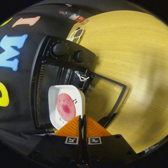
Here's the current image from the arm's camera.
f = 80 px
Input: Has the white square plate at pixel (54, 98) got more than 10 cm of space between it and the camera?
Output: Yep.
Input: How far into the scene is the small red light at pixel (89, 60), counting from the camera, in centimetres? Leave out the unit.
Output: 22.8
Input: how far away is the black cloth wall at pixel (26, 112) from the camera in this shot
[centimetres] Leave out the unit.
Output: 56.4
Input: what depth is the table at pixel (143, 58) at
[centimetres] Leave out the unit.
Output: 13.9
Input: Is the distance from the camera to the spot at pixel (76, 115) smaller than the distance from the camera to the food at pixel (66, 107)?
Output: Yep.
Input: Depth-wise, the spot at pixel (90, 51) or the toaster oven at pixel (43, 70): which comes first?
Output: toaster oven at pixel (43, 70)
